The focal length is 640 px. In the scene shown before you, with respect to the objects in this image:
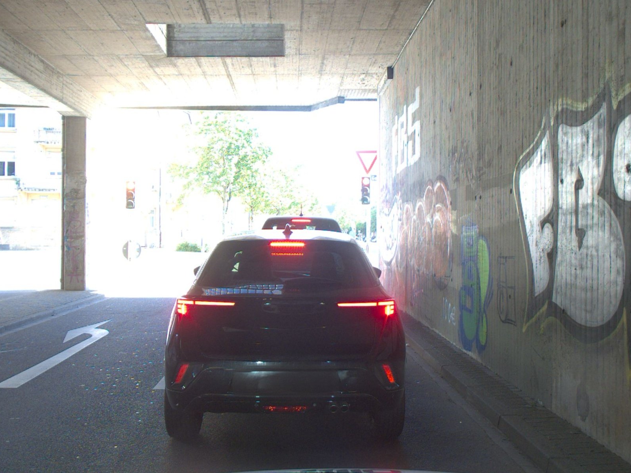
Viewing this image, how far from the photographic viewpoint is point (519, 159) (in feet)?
20.4

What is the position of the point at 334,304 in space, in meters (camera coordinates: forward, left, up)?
(4.34, -0.13, -0.44)

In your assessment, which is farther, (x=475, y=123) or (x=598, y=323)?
(x=475, y=123)

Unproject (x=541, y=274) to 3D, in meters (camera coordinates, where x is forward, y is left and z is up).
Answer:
(5.62, -1.99, -0.32)

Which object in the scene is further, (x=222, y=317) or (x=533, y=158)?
(x=533, y=158)

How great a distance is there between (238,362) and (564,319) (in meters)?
2.73

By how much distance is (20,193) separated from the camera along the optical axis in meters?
46.1

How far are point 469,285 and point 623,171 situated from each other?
3.83m

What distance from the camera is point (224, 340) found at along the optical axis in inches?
170

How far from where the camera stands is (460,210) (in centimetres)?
837

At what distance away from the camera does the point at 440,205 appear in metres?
9.48

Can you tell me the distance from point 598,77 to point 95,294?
12460 mm

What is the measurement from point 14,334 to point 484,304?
673 centimetres

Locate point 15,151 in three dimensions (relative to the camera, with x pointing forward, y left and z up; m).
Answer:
(46.99, 22.10, 5.95)

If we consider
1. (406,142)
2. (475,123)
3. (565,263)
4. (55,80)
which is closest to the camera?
(565,263)

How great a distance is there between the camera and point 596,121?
4643 millimetres

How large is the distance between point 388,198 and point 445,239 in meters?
5.27

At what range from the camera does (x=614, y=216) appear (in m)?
4.39

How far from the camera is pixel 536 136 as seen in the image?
229 inches

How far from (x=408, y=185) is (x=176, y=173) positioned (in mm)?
54471

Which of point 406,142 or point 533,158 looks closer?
point 533,158

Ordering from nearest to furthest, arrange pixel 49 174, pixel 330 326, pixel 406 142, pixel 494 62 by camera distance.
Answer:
pixel 330 326, pixel 494 62, pixel 406 142, pixel 49 174

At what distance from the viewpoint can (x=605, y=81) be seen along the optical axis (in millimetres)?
4526
